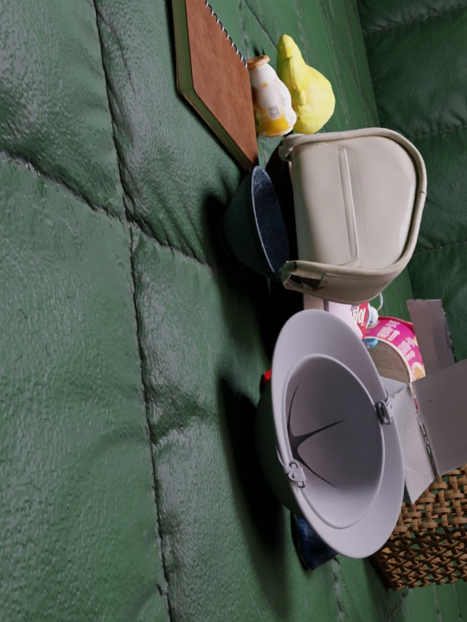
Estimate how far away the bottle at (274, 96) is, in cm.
112.4
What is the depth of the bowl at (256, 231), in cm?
90.3
